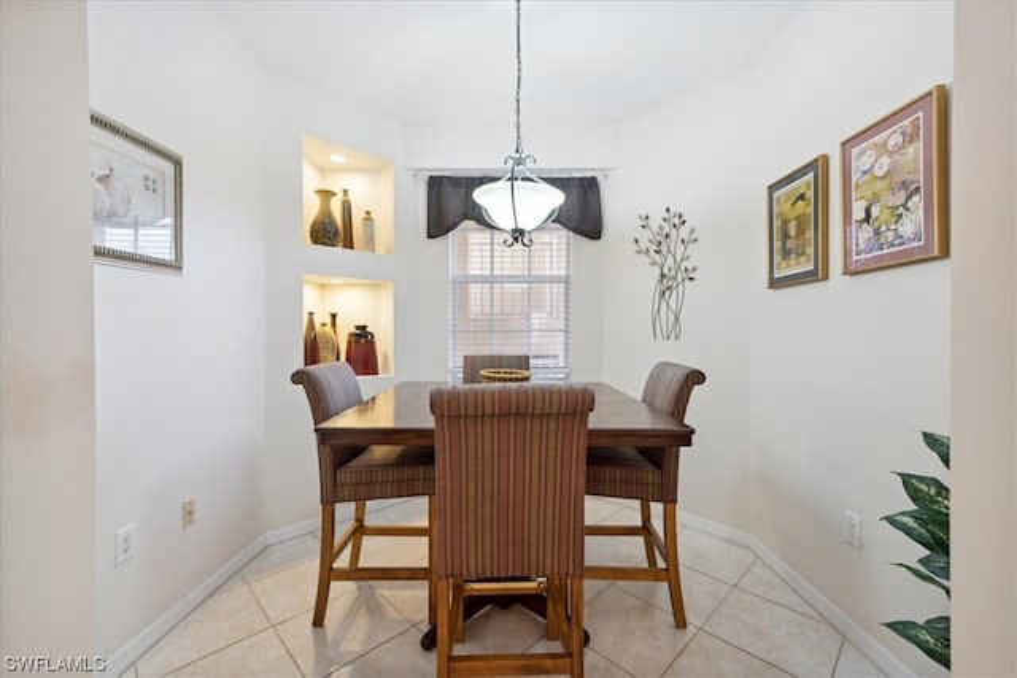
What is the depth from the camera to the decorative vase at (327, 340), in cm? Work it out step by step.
Edges: (326, 322), (329, 362)
Actual size across the line of sight ≈ 25.5 cm
Size in pixels = √((329 − 326)² + (362 − 322)²) = 40 px
Focal length ≈ 430 px
Distance from the camera = focal length × actual size / size in pixels = 430 × 25.5 / 40 = 274.1 cm
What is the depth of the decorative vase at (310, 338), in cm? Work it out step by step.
Edges: (310, 311), (311, 365)
Actual size across the line of sight ≈ 33.7 cm
Size in pixels = √((311 − 310)² + (365 − 311)²) = 54 px
Distance from the camera = focal length × actual size / size in pixels = 430 × 33.7 / 54 = 268.4 cm
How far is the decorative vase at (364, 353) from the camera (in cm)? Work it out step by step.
Edges: (362, 324), (361, 375)
Actual size across the line of sight ≈ 34.1 cm
Size in pixels = √((362 − 361)² + (375 − 324)²) = 51 px
Distance from the camera = focal length × actual size / size in pixels = 430 × 34.1 / 51 = 287.5 cm
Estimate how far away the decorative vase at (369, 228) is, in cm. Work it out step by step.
Edges: (368, 210), (368, 252)
Actual size across the line of sight ≈ 28.8 cm
Size in pixels = 252 − 210 = 42 px
Distance from the camera = focal length × actual size / size in pixels = 430 × 28.8 / 42 = 294.9 cm
